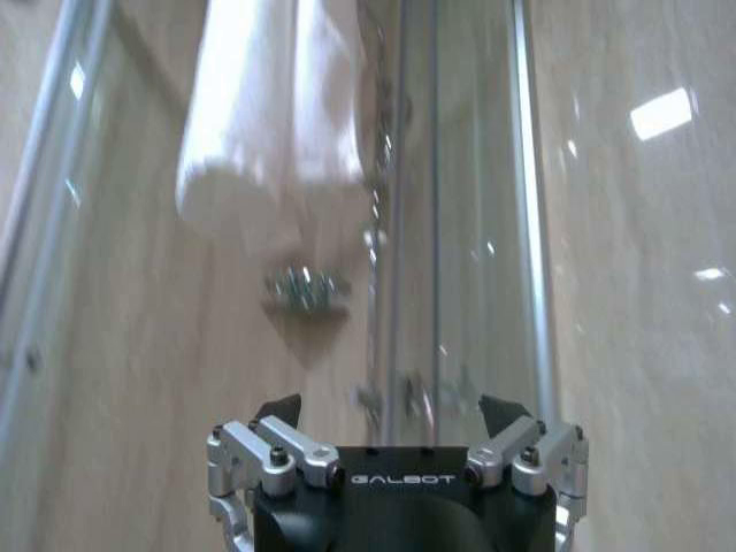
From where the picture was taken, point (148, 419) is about 1010 mm away.
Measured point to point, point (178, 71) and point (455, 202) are 924 mm apart.
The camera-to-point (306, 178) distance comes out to 364 mm.
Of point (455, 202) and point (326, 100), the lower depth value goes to point (326, 100).
